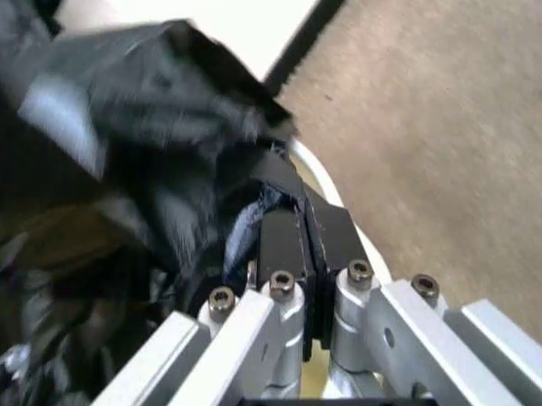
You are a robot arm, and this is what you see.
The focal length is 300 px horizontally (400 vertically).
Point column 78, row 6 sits 42 centimeters from the camera.
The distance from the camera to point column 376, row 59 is 55 centimeters.
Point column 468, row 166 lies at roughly 43 centimeters from the camera.
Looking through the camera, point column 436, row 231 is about 44 centimeters away.
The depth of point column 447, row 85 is 47 centimeters.
